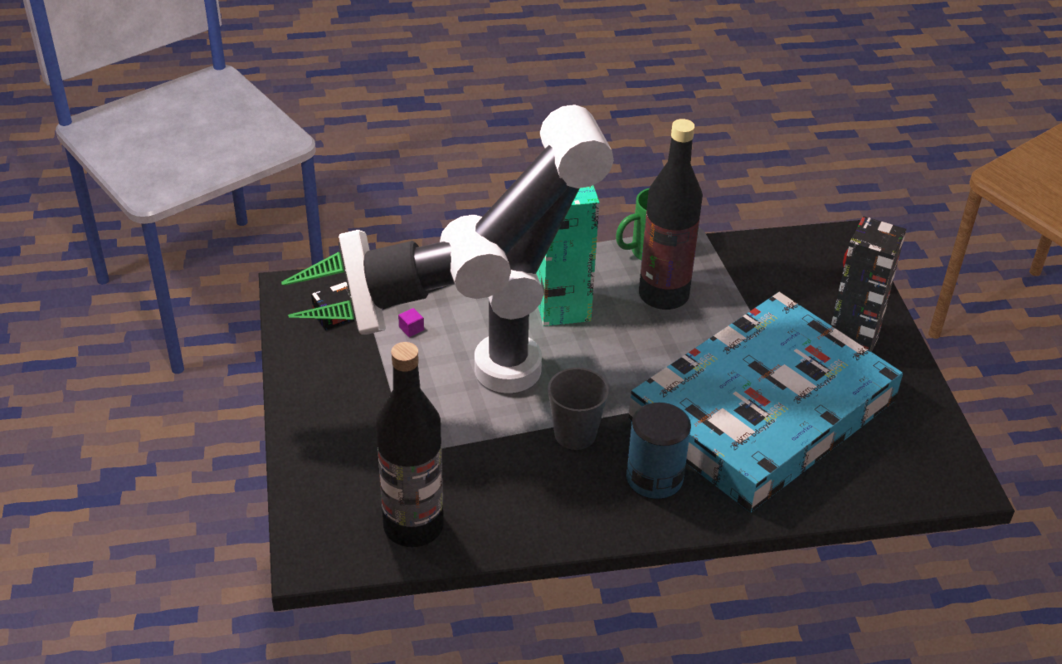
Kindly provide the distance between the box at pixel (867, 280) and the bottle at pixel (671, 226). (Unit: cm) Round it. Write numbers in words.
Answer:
Twenty-eight centimetres.
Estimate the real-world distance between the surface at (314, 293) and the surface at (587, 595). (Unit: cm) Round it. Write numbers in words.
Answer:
One hundred three centimetres.
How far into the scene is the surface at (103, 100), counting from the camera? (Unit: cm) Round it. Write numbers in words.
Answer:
Four hundred centimetres.
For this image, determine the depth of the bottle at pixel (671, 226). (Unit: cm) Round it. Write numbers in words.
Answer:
Two hundred centimetres.
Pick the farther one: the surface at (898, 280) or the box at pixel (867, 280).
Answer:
The surface at (898, 280).
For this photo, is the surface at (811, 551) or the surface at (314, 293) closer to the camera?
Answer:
The surface at (314, 293).
